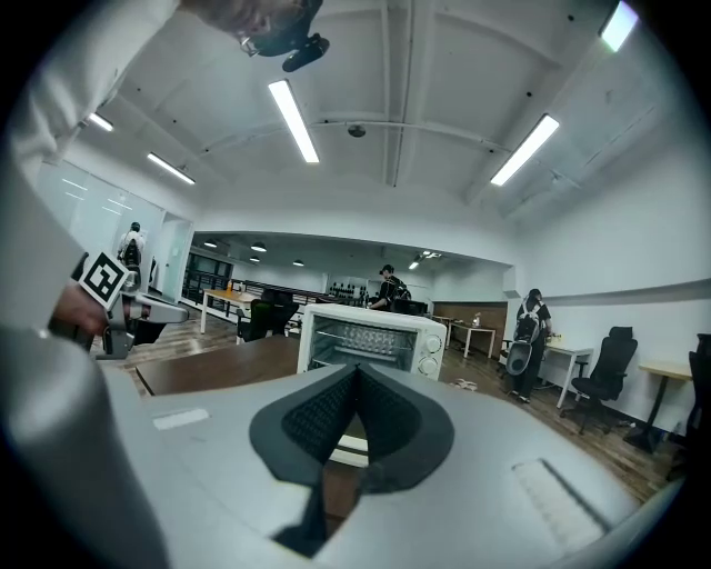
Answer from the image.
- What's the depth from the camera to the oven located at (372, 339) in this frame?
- Approximately 70.1 centimetres.
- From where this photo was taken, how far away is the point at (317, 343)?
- Approximately 54.8 centimetres.
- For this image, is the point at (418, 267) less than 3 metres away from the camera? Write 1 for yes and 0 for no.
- 0
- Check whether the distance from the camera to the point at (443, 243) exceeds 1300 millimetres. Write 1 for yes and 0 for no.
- 1
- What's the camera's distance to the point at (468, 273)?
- Approximately 413.4 centimetres.
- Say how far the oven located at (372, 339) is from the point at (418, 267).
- Approximately 455.3 centimetres.
